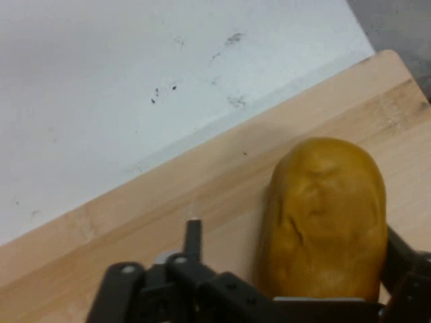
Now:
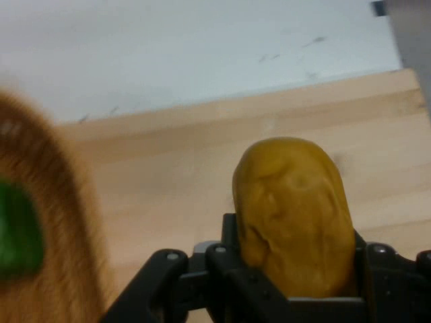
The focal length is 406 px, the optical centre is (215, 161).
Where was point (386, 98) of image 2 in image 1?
[364, 110]
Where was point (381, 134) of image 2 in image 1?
hidden
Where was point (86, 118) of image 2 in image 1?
out of view
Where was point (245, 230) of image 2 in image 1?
moved
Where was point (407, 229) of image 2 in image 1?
out of view
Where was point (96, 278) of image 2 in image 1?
out of view
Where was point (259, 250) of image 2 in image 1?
moved
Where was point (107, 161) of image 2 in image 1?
out of view
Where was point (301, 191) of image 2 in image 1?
moved
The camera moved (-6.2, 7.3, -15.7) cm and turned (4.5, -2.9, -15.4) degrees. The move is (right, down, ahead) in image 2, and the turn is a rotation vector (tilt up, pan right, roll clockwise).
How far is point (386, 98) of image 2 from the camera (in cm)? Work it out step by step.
Match in image 1: (364, 110)
Lens distortion: small
With the camera's turn undone = (364, 110) rotated by (-4.5, 2.9, 15.4) degrees = (391, 186)
Disparity in y = 186 - 98 = 88 px
Pixels from centre = 186 - 161 = 25 px
Depth = (focal length * move down - pixels from centre * move ahead) / disparity = (406 * 7.3 - 25 * (-15.7)) / 88 = (2963.8 - (-392.5)) / 88 = 3356.3 / 88 = 38.1 cm
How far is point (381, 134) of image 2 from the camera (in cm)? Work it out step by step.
Match in image 1: hidden, so can't triangulate
Depth by eye ~ 37.9 cm
